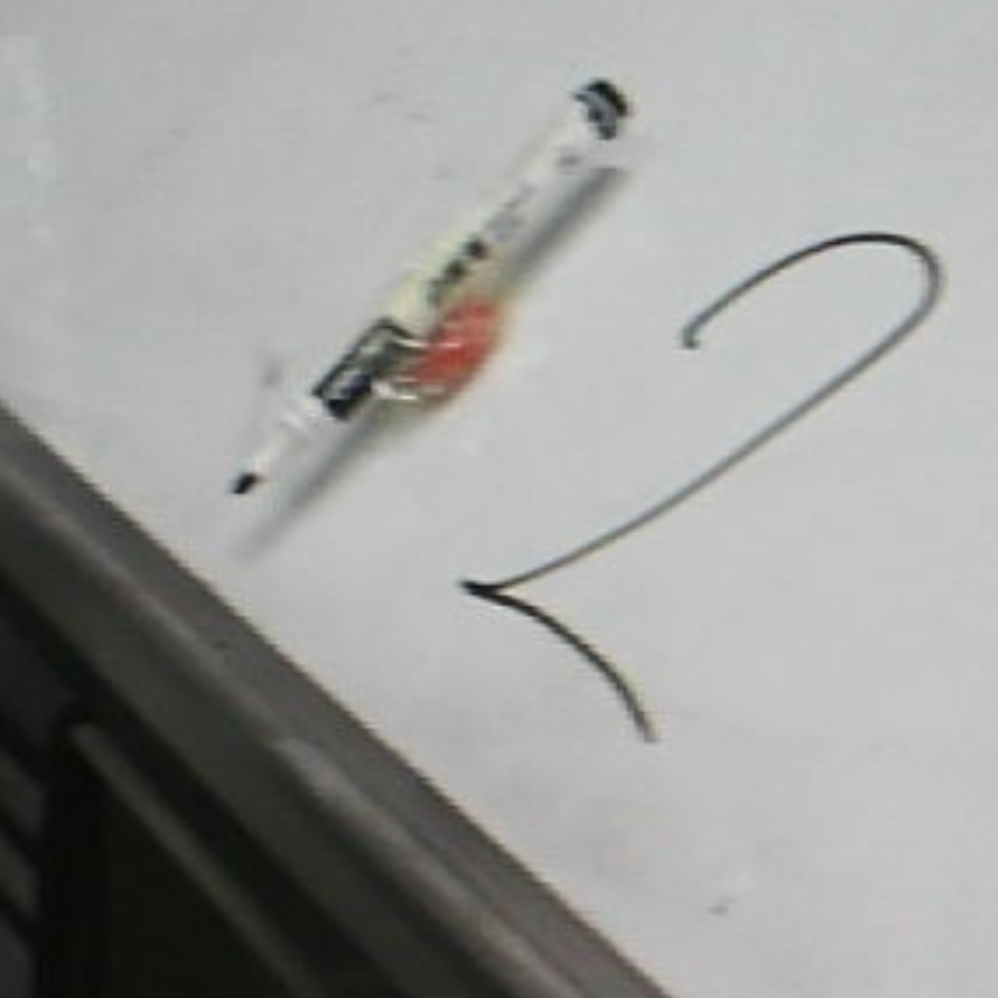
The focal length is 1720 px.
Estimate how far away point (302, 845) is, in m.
0.414
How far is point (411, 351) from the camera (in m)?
0.437
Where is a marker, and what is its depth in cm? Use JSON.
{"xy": [470, 253], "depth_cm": 43.5}
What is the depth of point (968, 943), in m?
0.303
